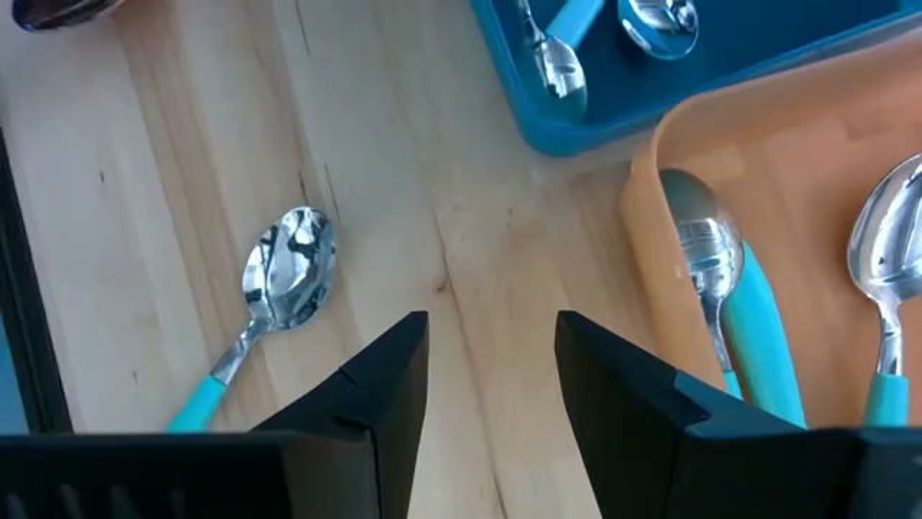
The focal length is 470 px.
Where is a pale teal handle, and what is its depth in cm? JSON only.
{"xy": [754, 325], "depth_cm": 17.8}
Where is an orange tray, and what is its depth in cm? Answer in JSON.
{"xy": [793, 139], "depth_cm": 19.3}
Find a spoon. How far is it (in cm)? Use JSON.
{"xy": [290, 267], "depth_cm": 18.6}
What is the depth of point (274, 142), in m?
0.208
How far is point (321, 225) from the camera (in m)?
0.185
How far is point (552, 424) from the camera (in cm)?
19.6
